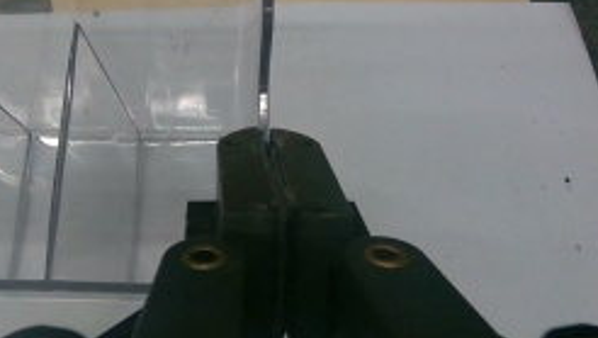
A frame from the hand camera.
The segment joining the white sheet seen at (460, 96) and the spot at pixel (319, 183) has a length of 14.1 centimetres.
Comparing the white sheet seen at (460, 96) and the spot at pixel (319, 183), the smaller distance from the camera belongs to the spot at pixel (319, 183).
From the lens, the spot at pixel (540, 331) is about 19.0 centimetres away.
